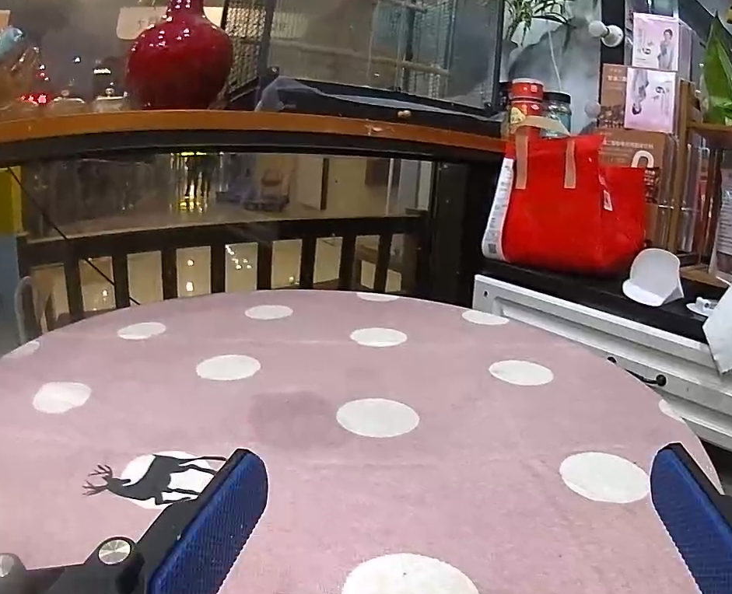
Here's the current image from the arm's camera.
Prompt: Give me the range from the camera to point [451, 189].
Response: 146.7 centimeters

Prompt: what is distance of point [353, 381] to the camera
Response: 47.5 centimeters

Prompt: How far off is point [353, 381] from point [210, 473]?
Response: 19.5 centimeters

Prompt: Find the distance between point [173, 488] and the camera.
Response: 29.2 centimeters

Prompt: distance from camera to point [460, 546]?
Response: 24.7 centimeters

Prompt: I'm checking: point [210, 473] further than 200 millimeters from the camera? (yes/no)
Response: yes

